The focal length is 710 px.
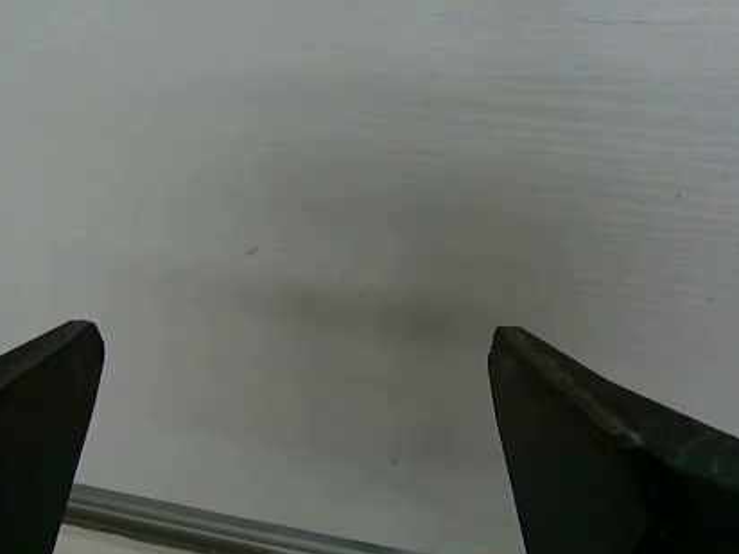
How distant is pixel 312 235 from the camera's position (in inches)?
10.46

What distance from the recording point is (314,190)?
259 millimetres

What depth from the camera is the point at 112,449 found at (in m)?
0.329

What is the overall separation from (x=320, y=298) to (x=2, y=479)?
17.8 centimetres

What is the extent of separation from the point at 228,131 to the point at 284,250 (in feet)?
0.162

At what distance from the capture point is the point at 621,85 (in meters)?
0.224

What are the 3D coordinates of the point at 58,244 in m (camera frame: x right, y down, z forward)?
(-0.134, -0.014, 0.294)

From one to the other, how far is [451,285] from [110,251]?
14.2 centimetres

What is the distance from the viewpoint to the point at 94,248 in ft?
0.952

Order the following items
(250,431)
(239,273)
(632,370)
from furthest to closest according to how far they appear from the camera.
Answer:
(250,431), (239,273), (632,370)

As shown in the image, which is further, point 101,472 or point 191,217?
point 101,472

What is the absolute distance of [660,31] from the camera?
21.6 cm

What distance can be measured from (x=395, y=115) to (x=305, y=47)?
0.039 m

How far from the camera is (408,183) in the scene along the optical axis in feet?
0.821

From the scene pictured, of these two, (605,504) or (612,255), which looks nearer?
(605,504)

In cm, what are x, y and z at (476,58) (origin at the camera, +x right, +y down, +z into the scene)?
(3.4, -7.1, 23.0)

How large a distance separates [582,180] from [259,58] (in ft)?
0.388

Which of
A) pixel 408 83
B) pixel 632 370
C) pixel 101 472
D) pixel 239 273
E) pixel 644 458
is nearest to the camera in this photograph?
pixel 644 458

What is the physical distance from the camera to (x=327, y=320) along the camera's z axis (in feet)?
0.911

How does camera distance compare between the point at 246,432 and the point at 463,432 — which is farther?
the point at 246,432

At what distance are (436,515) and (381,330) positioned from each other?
0.087 m

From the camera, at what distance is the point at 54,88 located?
267 mm

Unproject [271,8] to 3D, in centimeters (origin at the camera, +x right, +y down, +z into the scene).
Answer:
(-3.4, -9.3, 23.8)
